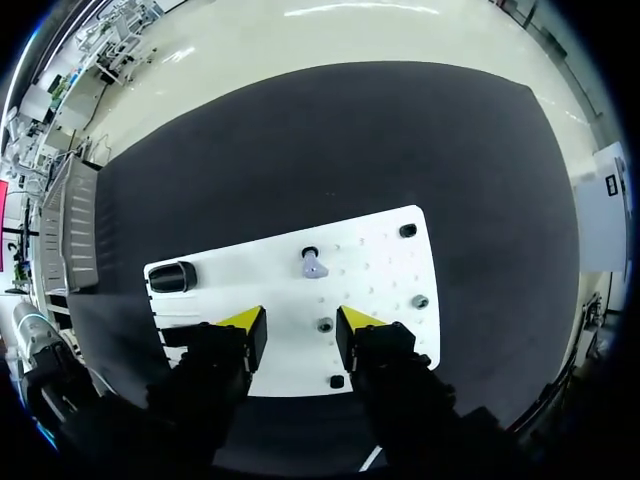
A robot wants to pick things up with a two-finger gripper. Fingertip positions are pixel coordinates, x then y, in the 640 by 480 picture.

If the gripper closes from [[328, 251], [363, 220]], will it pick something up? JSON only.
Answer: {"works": false, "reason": "misses"}

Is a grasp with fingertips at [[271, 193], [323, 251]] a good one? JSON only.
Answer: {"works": false, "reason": "finger_hits_object"}

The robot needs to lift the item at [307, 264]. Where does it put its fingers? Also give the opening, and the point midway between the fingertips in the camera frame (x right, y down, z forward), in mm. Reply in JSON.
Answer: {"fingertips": [[297, 280], [332, 249]], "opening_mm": 36, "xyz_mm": [5, 24, 160]}

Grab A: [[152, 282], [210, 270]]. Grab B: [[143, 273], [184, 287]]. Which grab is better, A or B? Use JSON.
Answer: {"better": "A", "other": "finger_hits_object"}

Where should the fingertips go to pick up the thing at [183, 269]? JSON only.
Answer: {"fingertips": [[174, 252], [182, 301]]}

